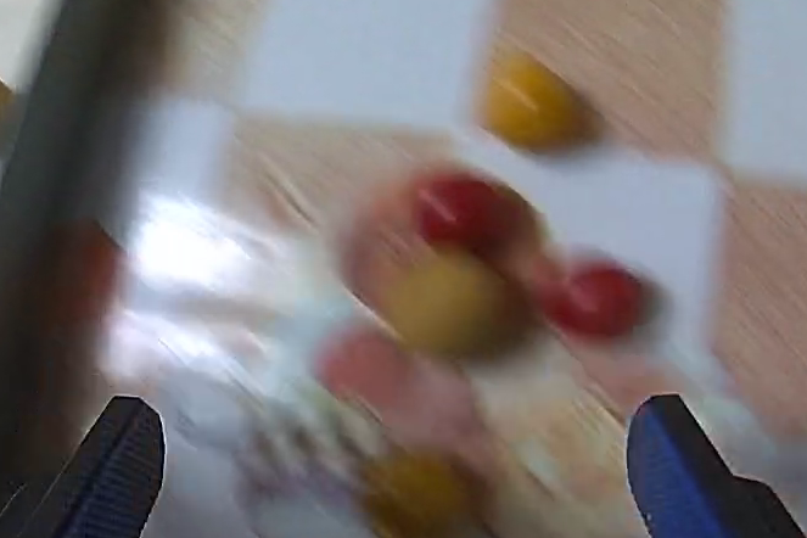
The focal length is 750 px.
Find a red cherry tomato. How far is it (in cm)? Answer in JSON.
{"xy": [597, 297], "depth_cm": 15.7}
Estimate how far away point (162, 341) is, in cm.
19.3
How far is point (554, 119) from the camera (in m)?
0.17
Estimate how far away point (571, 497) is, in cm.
16.0
